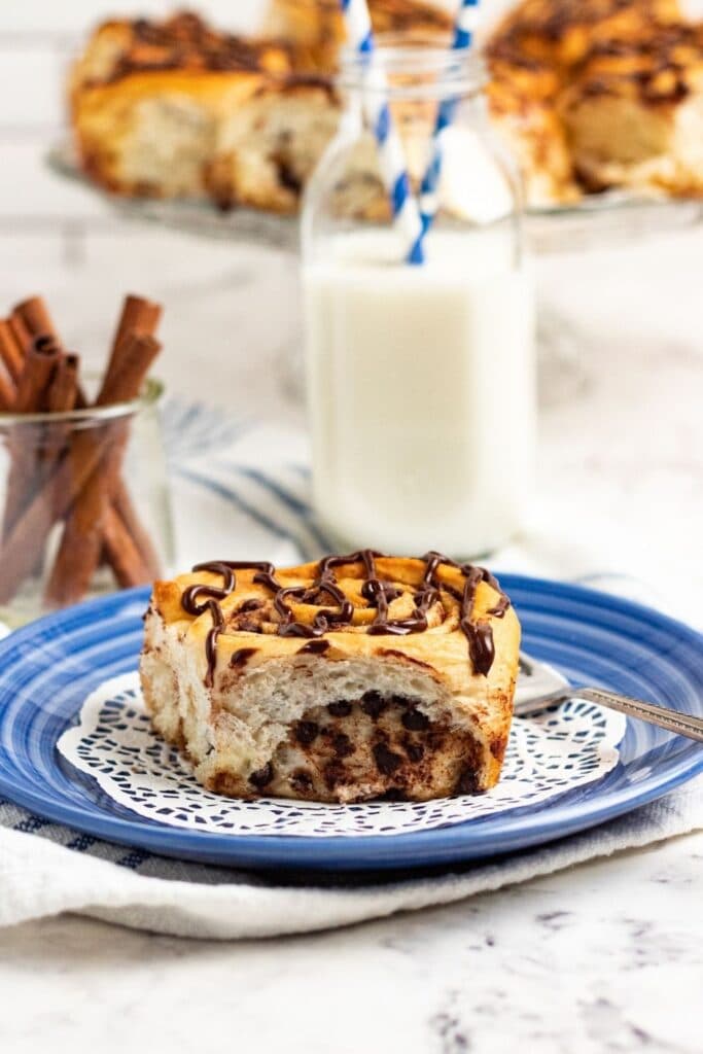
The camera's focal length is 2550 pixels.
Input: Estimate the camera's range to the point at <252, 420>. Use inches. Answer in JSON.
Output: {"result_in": 35.5}
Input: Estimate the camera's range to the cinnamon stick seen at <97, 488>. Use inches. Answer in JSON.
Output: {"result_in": 27.6}
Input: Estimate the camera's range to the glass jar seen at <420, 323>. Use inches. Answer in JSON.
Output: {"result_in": 28.7}
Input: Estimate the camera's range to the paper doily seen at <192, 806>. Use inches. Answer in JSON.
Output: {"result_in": 21.6}
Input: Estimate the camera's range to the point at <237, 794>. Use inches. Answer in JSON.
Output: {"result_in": 21.9}
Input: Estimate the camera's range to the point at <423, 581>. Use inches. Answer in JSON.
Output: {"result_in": 23.3}
